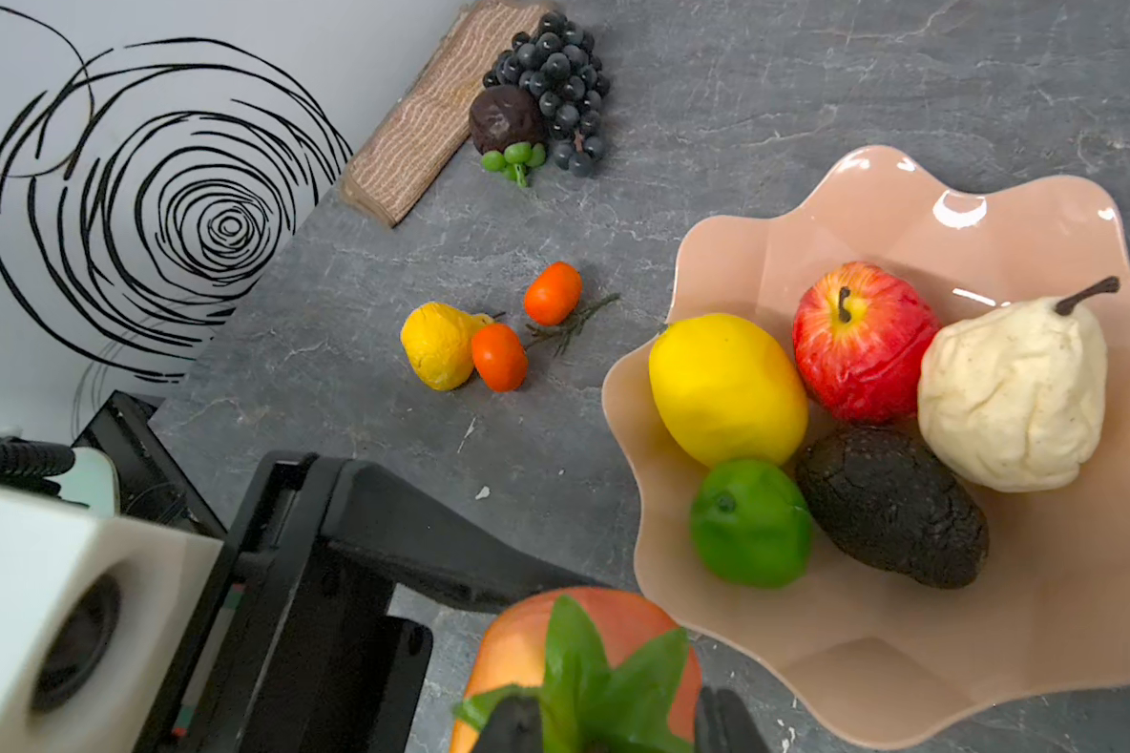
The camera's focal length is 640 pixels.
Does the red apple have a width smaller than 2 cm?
No
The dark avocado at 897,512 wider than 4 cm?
Yes
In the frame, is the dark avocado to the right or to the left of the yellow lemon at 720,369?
right
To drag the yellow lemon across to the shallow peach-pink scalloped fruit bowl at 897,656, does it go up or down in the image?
down
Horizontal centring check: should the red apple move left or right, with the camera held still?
left
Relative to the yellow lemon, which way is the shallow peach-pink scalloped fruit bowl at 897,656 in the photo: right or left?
right
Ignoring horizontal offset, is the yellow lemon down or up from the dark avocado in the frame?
up
